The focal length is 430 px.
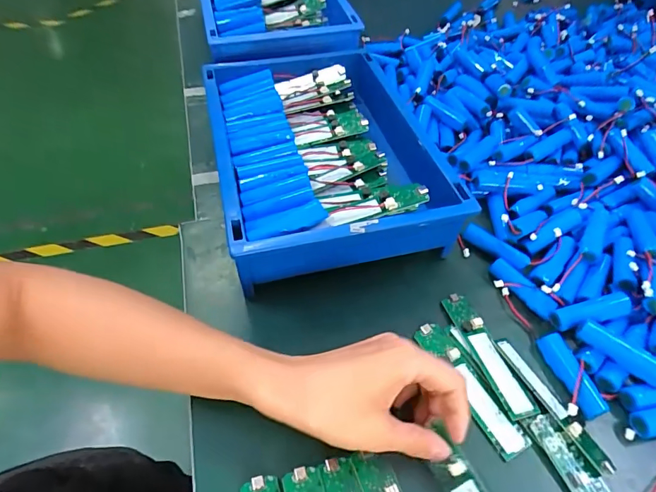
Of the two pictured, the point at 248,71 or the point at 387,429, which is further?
the point at 248,71

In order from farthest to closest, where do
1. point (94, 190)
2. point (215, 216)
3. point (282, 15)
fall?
point (94, 190) → point (282, 15) → point (215, 216)

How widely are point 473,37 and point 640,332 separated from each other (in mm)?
501

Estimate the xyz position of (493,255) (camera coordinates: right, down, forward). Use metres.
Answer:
(0.167, 0.008, 0.437)

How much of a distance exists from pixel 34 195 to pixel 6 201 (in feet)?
0.42

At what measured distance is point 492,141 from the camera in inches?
20.11

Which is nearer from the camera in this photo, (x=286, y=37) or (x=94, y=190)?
(x=286, y=37)

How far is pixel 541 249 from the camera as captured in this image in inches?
17.16

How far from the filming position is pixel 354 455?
1.069ft

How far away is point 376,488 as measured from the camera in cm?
31.5

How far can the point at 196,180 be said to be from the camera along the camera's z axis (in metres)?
0.53

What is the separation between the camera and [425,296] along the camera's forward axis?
42.0 cm

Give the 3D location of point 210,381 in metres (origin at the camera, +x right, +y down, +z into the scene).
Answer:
(-0.081, 0.092, 0.303)

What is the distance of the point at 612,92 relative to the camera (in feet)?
1.78

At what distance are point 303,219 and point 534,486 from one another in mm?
261

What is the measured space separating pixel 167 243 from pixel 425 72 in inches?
40.93

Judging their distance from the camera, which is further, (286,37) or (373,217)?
(286,37)

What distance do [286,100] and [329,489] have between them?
1.331ft

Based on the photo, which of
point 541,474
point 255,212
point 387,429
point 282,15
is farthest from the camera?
point 282,15

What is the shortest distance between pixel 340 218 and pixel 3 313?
25.2 centimetres

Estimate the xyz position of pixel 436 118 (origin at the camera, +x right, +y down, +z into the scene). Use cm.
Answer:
(14.4, -17.0, 56.6)

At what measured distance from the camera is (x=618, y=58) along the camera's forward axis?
2.040 feet

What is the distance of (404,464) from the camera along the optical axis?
32.6 cm
